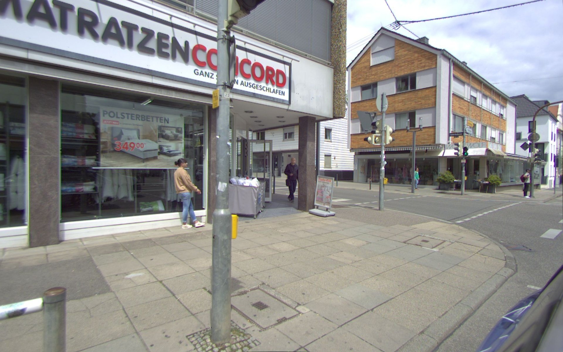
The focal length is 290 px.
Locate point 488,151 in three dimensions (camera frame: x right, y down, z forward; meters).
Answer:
(14.04, -1.37, 19.41)

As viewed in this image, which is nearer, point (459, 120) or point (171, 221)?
point (171, 221)

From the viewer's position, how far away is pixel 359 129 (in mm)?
25818

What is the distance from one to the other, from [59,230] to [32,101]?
2.11 m

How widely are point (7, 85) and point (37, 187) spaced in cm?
316

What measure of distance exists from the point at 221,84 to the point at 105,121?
14.6ft

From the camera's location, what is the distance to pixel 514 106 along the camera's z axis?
3450cm

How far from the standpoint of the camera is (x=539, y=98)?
41.9 meters

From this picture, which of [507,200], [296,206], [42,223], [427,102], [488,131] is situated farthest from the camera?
[488,131]

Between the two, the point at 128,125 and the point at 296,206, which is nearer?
the point at 128,125

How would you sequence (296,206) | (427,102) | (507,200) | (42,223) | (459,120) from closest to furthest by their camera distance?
(42,223), (296,206), (507,200), (427,102), (459,120)

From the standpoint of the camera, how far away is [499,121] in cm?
3062

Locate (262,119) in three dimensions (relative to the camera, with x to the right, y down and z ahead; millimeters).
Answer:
(-541, -1759, 10046)

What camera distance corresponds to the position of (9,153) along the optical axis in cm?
574

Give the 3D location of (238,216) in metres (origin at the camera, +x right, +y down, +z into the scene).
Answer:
(-1.03, 1.11, 7.75)

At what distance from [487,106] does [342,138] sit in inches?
555

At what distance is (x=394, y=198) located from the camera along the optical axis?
14.6 meters

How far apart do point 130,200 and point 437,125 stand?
68.5 ft

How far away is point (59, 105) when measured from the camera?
4960 millimetres

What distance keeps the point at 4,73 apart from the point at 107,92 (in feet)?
6.24

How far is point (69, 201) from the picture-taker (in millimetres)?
7276

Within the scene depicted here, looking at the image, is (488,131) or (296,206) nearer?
(296,206)

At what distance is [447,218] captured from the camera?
8813mm
